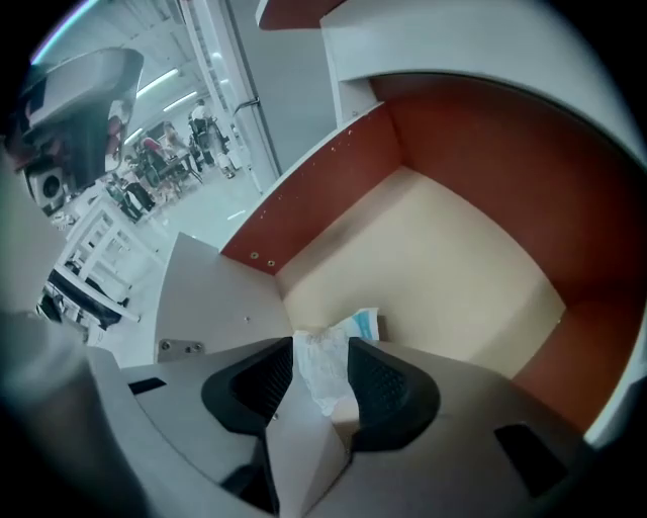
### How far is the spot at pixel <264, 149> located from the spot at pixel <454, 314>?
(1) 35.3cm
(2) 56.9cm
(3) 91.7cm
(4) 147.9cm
2

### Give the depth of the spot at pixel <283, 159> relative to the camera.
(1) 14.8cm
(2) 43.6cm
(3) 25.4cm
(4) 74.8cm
2

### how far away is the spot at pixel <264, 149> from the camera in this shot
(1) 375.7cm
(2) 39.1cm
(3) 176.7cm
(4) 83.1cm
2

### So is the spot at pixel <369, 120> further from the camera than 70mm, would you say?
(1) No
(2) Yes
2

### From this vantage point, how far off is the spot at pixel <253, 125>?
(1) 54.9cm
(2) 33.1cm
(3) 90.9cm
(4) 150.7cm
2

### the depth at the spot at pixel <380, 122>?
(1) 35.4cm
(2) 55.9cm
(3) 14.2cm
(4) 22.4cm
3

